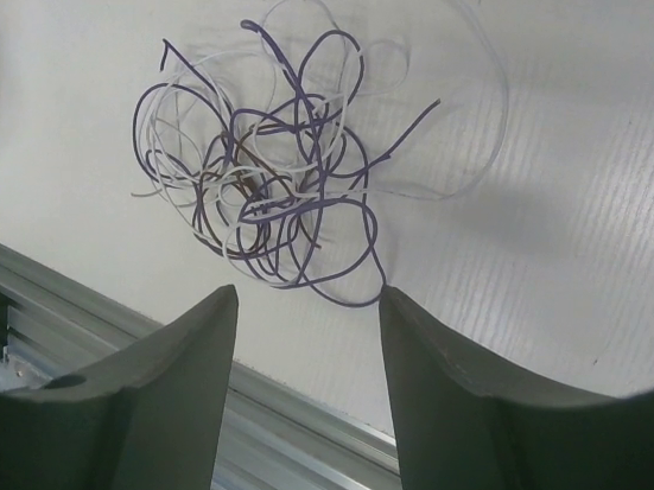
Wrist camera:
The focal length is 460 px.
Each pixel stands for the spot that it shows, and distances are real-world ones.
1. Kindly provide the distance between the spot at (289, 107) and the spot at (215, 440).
In the real scene, the spot at (289, 107) and the spot at (215, 440) are separated by 19.2 cm, point to point.
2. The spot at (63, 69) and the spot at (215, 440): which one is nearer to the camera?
Of the spot at (215, 440) and the spot at (63, 69), the one nearer the lens is the spot at (215, 440).
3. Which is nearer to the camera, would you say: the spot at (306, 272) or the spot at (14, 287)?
Of the spot at (306, 272) and the spot at (14, 287), the camera is closer to the spot at (306, 272).
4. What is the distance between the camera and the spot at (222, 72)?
Relative to the camera, the spot at (222, 72) sits at a depth of 27.8 cm.
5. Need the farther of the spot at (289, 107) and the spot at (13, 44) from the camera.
Of the two, the spot at (289, 107) and the spot at (13, 44), the farther is the spot at (13, 44).
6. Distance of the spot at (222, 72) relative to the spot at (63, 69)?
The straight-line distance between the spot at (63, 69) and the spot at (222, 72) is 15.0 cm.
